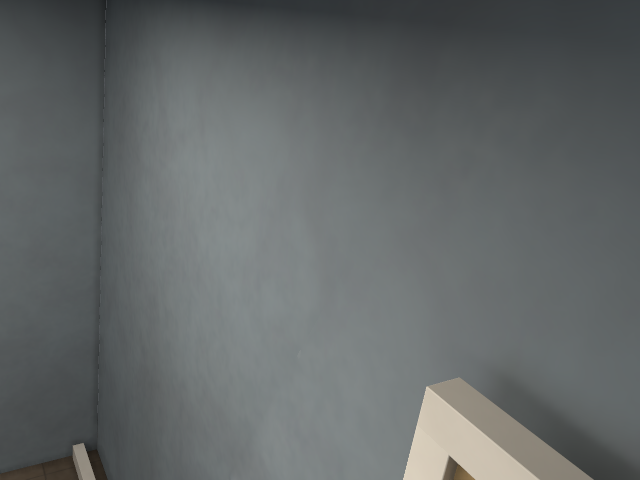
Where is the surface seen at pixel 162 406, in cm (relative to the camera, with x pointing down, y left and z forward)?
(65.5, 61.9, 223.2)

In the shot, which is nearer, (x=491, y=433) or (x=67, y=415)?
(x=491, y=433)

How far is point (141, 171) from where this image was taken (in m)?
2.265

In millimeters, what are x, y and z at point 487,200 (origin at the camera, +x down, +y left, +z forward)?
(-58, -244, 827)

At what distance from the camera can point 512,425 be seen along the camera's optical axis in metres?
0.656

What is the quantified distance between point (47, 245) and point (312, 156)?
2.089 metres

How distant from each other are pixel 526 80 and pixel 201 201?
3.895 ft

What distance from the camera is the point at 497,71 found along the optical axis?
797mm

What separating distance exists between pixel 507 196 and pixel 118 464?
9.173 feet

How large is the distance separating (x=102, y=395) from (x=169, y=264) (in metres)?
1.517

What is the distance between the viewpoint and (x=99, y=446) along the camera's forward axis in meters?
3.329

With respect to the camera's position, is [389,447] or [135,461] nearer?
[389,447]

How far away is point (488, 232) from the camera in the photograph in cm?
82.9

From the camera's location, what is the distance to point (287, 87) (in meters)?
1.279

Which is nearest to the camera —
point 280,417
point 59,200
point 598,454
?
point 598,454

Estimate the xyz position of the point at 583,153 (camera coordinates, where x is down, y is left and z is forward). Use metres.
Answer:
(-0.106, -0.324, 0.698)

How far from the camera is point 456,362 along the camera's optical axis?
0.899 m

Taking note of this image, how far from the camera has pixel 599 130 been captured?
2.229 feet

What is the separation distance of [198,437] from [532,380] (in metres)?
1.411

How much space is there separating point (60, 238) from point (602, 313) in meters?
2.693

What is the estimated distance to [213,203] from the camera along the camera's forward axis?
1.675 meters

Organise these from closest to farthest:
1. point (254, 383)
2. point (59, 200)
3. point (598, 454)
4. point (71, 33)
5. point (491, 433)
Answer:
point (491, 433) < point (598, 454) < point (254, 383) < point (71, 33) < point (59, 200)

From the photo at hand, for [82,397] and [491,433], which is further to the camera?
[82,397]
